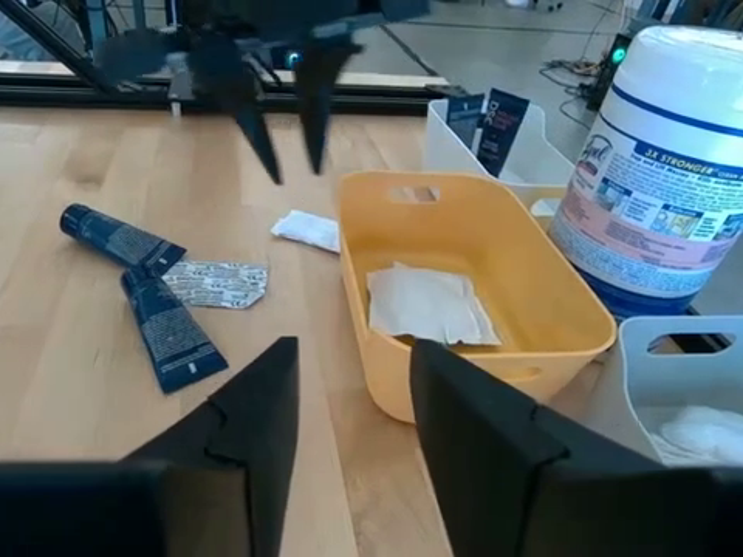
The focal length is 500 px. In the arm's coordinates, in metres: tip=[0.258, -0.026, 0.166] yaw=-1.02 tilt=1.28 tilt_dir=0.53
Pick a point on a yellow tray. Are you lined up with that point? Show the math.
Yellow tray: pixel (548, 334)
Going straight down, the gripper lands: below the image
Error right in the image ≈ 0.155 m
Error up in the image ≈ 0.165 m
Image right, in the arm's axes = (cos(yaw), sin(yaw)) = (cos(-1.02), sin(-1.02)) = (0.523, -0.852)
Image up, in the arm's axes = (-sin(yaw), cos(yaw)) = (0.852, 0.523)
Move = error right * image right + error up * image up = 0.155 * (0.523, -0.852) + 0.165 * (0.852, 0.523) = (0.222, -0.046) m
Target = tip + move = (0.258, -0.026) + (0.222, -0.046) = (0.480, -0.072) m
Distance to move = sqrt(0.222^2 + (-0.046)^2) = 0.227 m
Lined up (within 0.02 m)? 0.227 >= 0.02, so no
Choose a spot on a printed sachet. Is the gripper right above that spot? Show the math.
Printed sachet: pixel (212, 279)
Going straight down, the gripper lands: below the image
Error right in the image ≈ -0.082 m
Error up in the image ≈ 0.247 m
Image right, in the arm's axes = (cos(yaw), sin(yaw)) = (cos(-1.02), sin(-1.02)) = (0.523, -0.852)
Image up, in the arm's axes = (-sin(yaw), cos(yaw)) = (0.852, 0.523)
Move = error right * image right + error up * image up = -0.082 * (0.523, -0.852) + 0.247 * (0.852, 0.523) = (0.168, 0.199) m
Target = tip + move = (0.258, -0.026) + (0.168, 0.199) = (0.426, 0.173) m
Distance to move = sqrt(0.168^2 + 0.199^2) = 0.260 m
Lined up (within 0.02 m)? 0.260 >= 0.02, so no
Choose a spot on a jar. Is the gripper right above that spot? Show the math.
Jar: pixel (688, 170)
Going straight down, the gripper lands: below the image
Error right in the image ≈ 0.200 m
Error up in the image ≈ 0.181 m
Image right, in the arm's axes = (cos(yaw), sin(yaw)) = (cos(-1.02), sin(-1.02)) = (0.523, -0.852)
Image up, in the arm's axes = (-sin(yaw), cos(yaw)) = (0.852, 0.523)
Move = error right * image right + error up * image up = 0.200 * (0.523, -0.852) + 0.181 * (0.852, 0.523) = (0.259, -0.076) m
Target = tip + move = (0.258, -0.026) + (0.259, -0.076) = (0.517, -0.102) m
Distance to move = sqrt(0.259^2 + (-0.076)^2) = 0.270 m
Lined up (within 0.02 m)? 0.270 >= 0.02, so no
